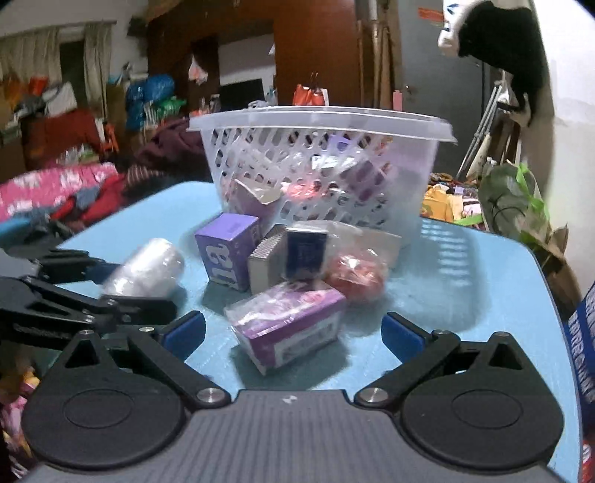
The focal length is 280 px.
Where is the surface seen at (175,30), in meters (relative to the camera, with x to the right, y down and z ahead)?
(-1.420, -2.610, 2.333)

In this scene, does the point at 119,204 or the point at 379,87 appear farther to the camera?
the point at 379,87

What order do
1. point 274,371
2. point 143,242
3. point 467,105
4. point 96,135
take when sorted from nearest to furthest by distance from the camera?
point 274,371 → point 143,242 → point 467,105 → point 96,135

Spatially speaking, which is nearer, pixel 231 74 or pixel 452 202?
pixel 452 202

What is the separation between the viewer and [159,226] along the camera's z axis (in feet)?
1.112

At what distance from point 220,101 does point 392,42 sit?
202.4 centimetres

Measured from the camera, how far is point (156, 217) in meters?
0.365

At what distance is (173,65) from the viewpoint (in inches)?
102.30

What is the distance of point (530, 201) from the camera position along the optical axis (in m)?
0.469

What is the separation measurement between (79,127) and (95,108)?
0.665m

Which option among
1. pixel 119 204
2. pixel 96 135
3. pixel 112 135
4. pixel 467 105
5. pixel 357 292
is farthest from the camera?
pixel 112 135

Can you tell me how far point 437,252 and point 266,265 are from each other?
18.1 centimetres

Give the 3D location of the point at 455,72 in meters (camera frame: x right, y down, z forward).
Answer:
(1.424, -1.552, 1.780)

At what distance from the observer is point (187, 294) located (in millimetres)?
220

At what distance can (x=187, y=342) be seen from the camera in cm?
10.4

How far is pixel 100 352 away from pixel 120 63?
13.869 ft

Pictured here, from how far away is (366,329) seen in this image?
0.597 feet

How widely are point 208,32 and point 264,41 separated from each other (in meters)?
0.647

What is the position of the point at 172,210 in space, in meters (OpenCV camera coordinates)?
(-0.181, -0.056, 0.384)

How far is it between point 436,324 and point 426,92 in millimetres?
2563

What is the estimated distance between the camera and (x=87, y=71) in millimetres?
2262

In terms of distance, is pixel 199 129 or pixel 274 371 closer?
pixel 274 371

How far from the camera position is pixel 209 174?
971 mm
